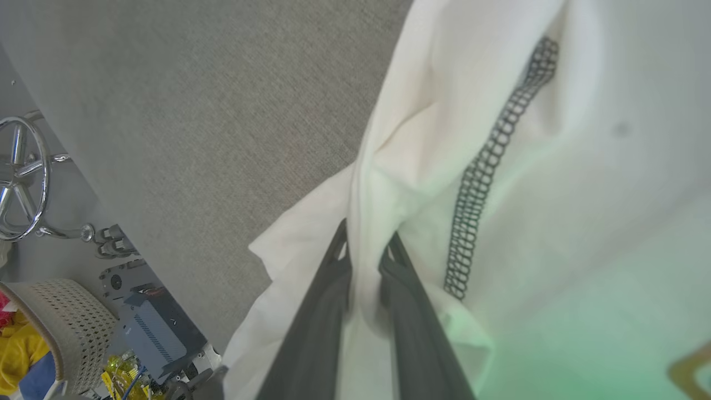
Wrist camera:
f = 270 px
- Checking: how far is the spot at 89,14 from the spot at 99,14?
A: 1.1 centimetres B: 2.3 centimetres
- A: 1.1 centimetres
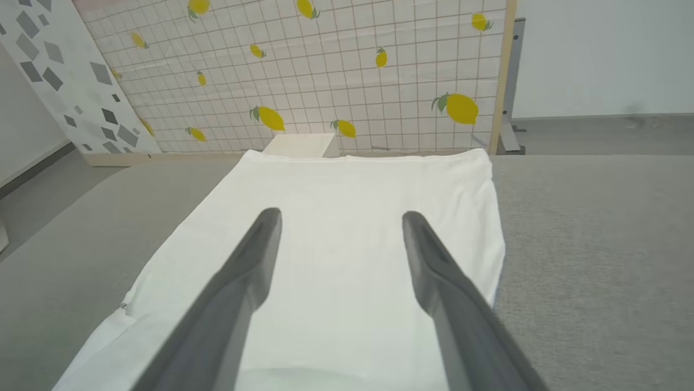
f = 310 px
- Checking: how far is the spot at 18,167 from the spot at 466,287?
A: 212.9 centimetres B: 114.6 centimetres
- A: 212.9 centimetres
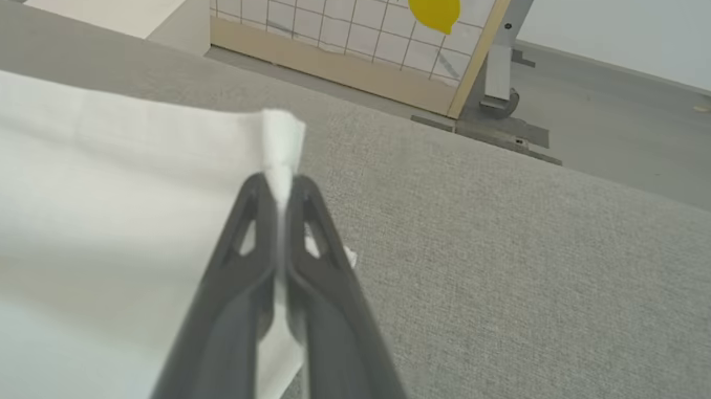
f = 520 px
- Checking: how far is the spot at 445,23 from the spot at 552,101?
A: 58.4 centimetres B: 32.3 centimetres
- B: 32.3 centimetres
